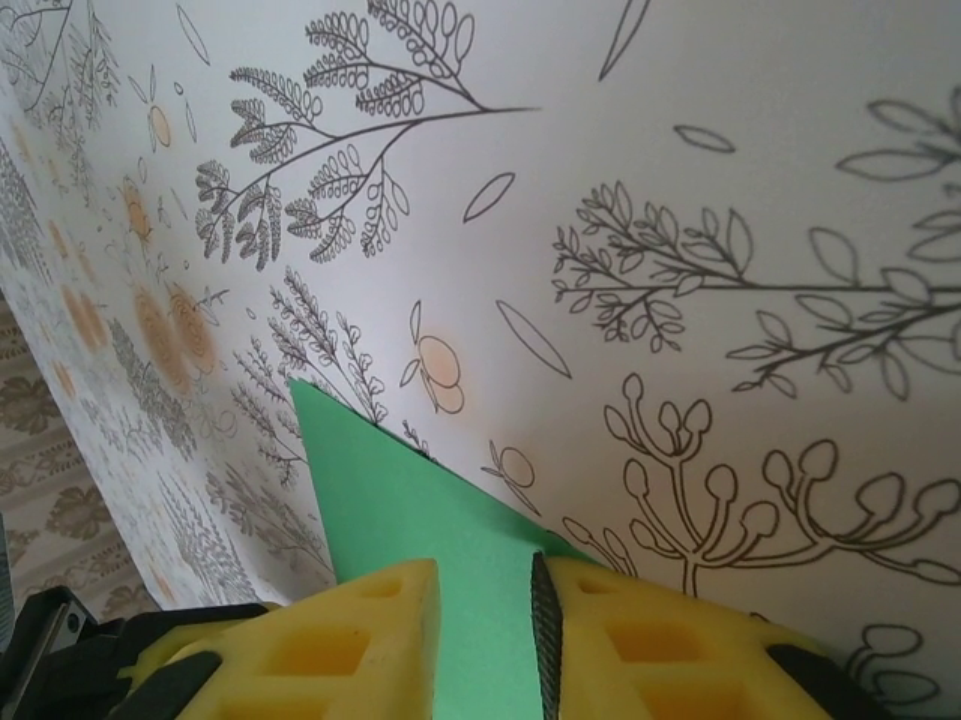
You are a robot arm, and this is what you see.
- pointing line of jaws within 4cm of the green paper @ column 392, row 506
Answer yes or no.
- yes
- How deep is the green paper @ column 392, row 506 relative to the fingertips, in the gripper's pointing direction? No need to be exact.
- I'd say 0.03m.
